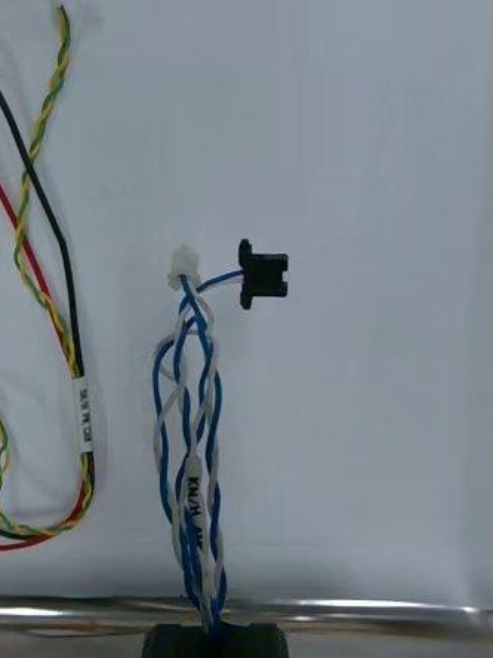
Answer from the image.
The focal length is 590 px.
Operator: From this vantage point, how far off is point column 157, row 387? Measure in centimetres. Digits only.
Robot: 17.4
Operator: So how far away from us is point column 348, row 426 in this picture? Measure in centimetres. Digits only.
Robot: 17.6
Operator: i need the depth for point column 421, row 569
Measure in centimetres. Digits only.
Robot: 18.9
Operator: Tell me how far into the scene point column 314, row 458 sits, measured from the camera. Measure in centimetres. Digits only.
Robot: 17.9
Operator: What depth would a depth sensor at the camera report for point column 147, row 427? Measure in centimetres. Digits only.
Robot: 17.8
Operator: Say the depth of point column 401, row 424. Measure in centimetres. Digits only.
Robot: 17.5
Operator: If you stretched a string from point column 421, row 569 straight to point column 348, row 426, how long would it be? Measure in centimetres. Digits only.
Robot: 5.7
Operator: the camera and point column 98, row 454 more than 40 cm apart?
Robot: No
